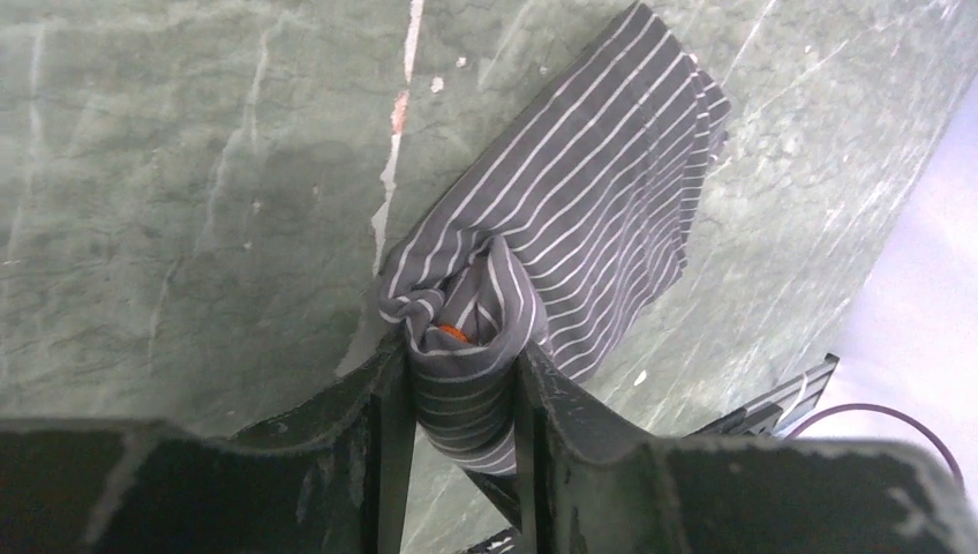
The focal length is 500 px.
Question: Which way to the cloth near x=541, y=253 from the tool tip, left or right?
Answer: For the cloth near x=541, y=253, it's right.

Question: Please estimate how far the cloth near x=541, y=253 lies ahead of the gripper tips along its pointing axis.
Answer: 2 cm ahead.

